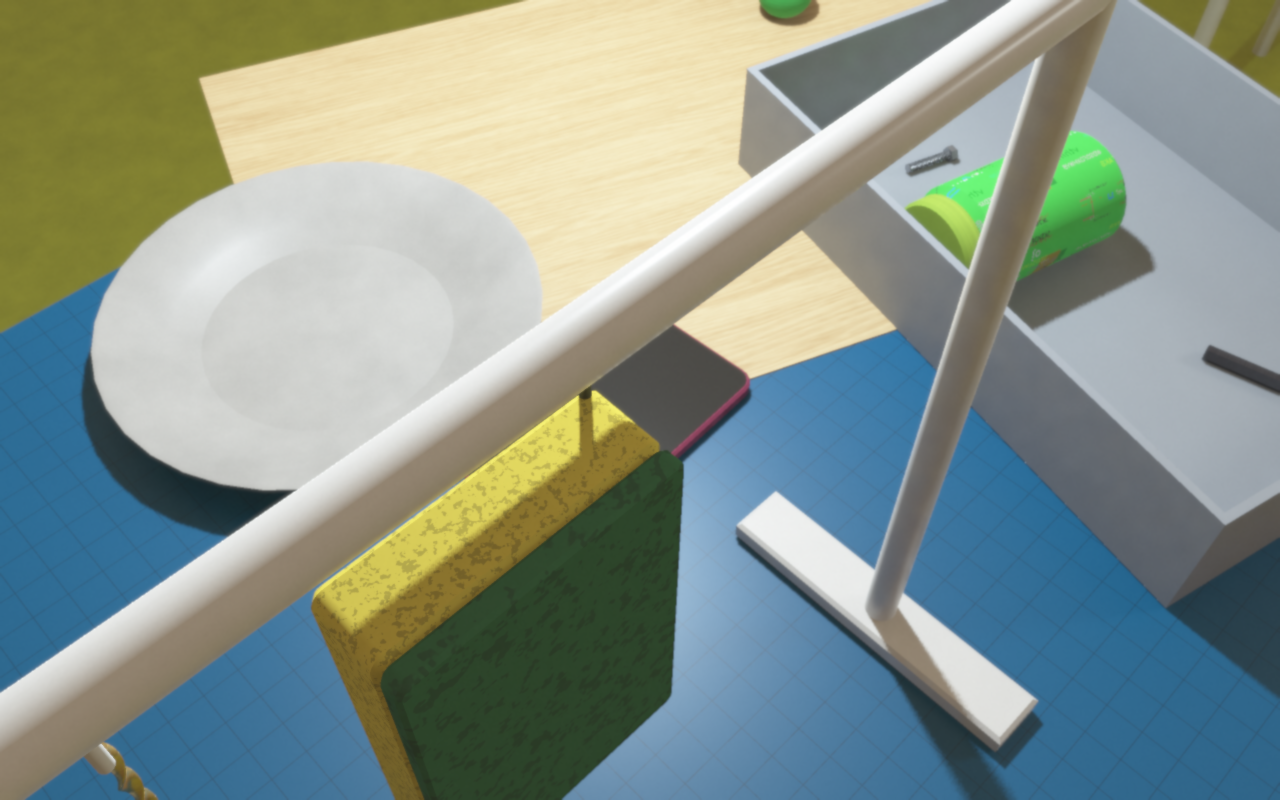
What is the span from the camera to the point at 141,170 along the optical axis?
2.061 meters

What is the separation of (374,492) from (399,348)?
490 mm

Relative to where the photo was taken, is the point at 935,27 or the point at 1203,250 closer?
the point at 1203,250

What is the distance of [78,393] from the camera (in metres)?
0.668

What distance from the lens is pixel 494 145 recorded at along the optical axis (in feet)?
2.626

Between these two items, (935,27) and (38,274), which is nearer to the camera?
(935,27)

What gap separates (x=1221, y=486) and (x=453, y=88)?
21.62 inches

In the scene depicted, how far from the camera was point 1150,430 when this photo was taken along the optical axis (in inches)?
25.69

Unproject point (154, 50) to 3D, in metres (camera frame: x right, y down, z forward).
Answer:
(-0.919, -0.662, 2.273)

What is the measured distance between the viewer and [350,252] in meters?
0.731

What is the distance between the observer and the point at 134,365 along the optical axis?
2.155 ft

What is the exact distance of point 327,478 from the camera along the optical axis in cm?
20.5

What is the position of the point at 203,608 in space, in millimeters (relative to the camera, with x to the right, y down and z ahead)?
(-69, 33, 190)

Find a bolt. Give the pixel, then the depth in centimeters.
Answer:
[933,159], 78.1 centimeters

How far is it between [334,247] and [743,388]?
0.880 ft

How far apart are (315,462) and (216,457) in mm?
50

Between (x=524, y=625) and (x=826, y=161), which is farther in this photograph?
(x=826, y=161)

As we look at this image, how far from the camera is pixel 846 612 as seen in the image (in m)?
0.574
